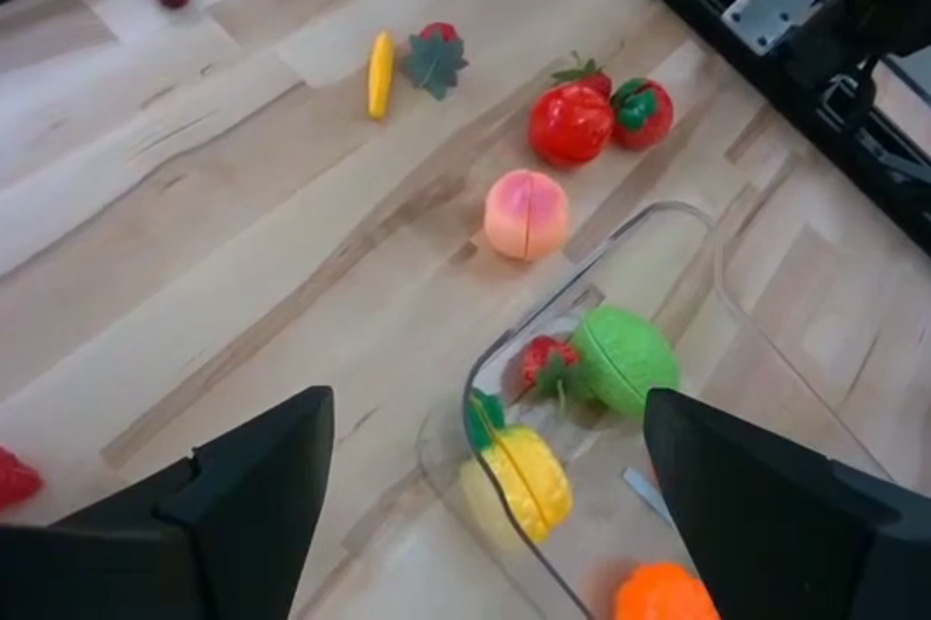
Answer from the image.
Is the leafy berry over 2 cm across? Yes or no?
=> yes
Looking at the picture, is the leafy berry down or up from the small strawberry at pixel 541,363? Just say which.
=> up
